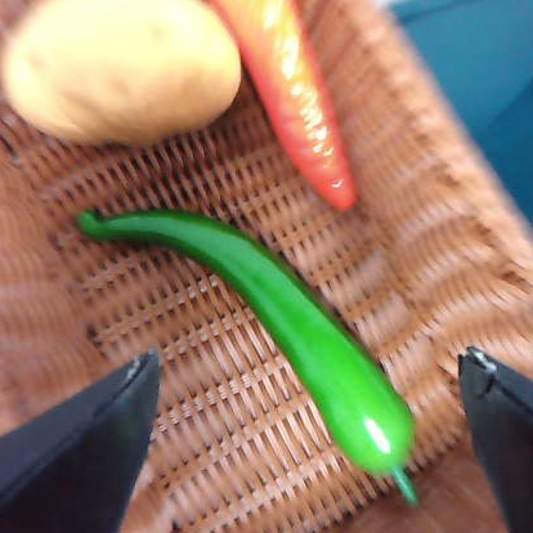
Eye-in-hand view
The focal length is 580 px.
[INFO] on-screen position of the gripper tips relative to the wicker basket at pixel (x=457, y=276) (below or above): below
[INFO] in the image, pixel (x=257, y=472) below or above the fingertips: below
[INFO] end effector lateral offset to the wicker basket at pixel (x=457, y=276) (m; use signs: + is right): 0.06
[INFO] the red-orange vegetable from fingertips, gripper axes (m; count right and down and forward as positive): (-0.01, -0.06, 0.15)
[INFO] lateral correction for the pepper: left
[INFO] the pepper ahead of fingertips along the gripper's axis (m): 0.09
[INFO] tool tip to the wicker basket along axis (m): 0.11
